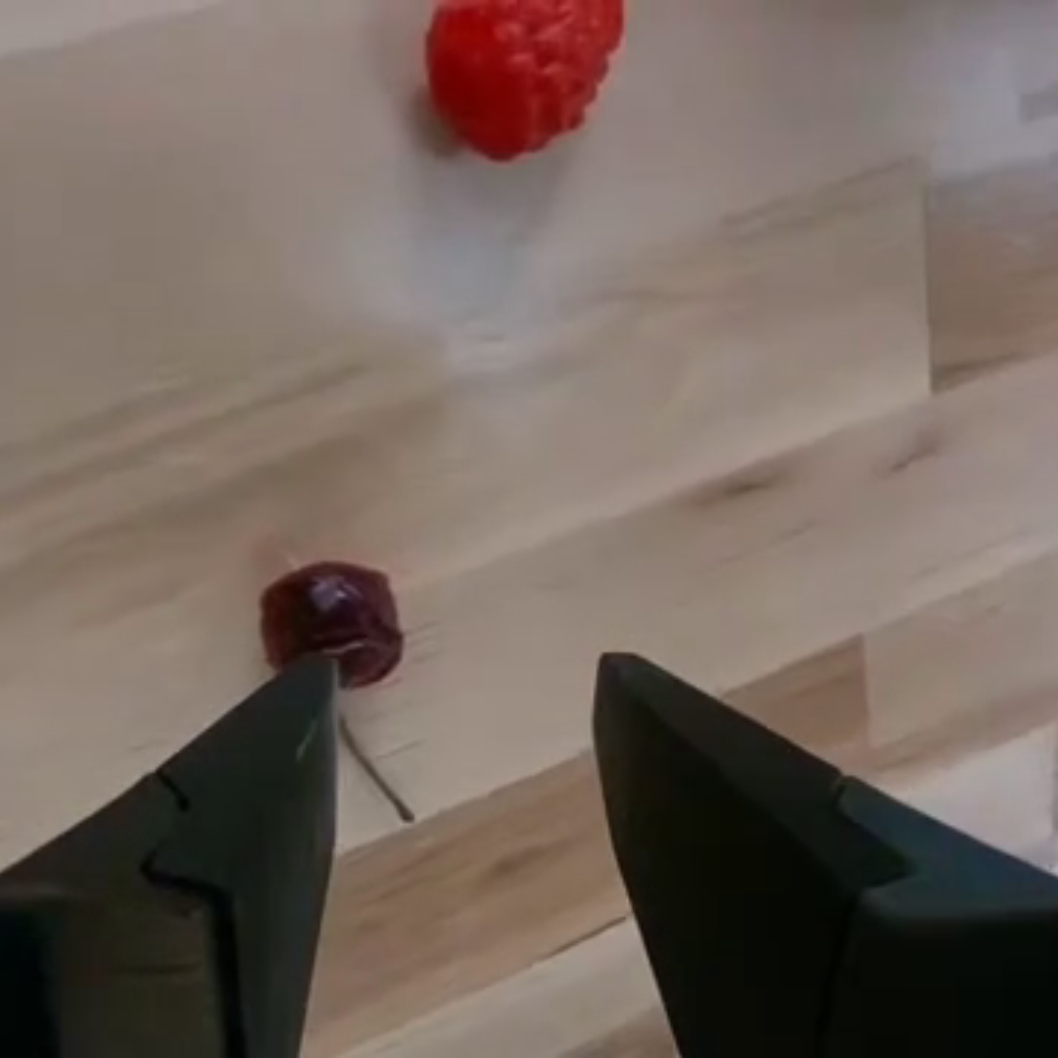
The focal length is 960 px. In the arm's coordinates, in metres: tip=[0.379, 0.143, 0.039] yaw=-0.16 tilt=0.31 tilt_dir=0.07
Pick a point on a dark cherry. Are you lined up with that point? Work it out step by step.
Dark cherry: pixel (327, 606)
Where the gripper would land: (398, 606)
Offset right in the picture ≈ -0.010 m
Offset up in the picture ≈ 0.000 m
Picture right, in the arm's axes = (cos(yaw), sin(yaw)) = (cos(-0.16), sin(-0.16)) = (0.987, -0.159)
Picture up, in the arm's axes = (-sin(yaw), cos(yaw)) = (0.159, 0.987)
Move = offset right · picture right + offset up · picture up = -0.010 · (0.987, -0.159) + 0.000 · (0.159, 0.987) = (-0.010, 0.002) m
Goal = tip + move = (0.379, 0.143) + (-0.010, 0.002) = (0.369, 0.145) m
Length of the move = √((-0.010)² + 0.002²) = 0.010 m
Lined up (within 0.02 m)? 0.010 < 0.02, so yes
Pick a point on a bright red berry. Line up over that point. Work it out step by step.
Bright red berry: pixel (518, 54)
Where the gripper would land: (398, 606)
Offset right in the picture ≈ 0.015 m
Offset up in the picture ≈ 0.074 m
Picture right, in the arm's axes = (cos(yaw), sin(yaw)) = (cos(-0.16), sin(-0.16)) = (0.987, -0.159)
Picture up, in the arm's axes = (-sin(yaw), cos(yaw)) = (0.159, 0.987)
Move = offset right · picture right + offset up · picture up = 0.015 · (0.987, -0.159) + 0.074 · (0.159, 0.987) = (0.027, 0.071) m
Goal = tip + move = (0.379, 0.143) + (0.027, 0.071) = (0.406, 0.214) m
Length of the move = √(0.027² + 0.071²) = 0.076 m
Lined up already (within 0.02 m)? 0.076 ≥ 0.02, so no
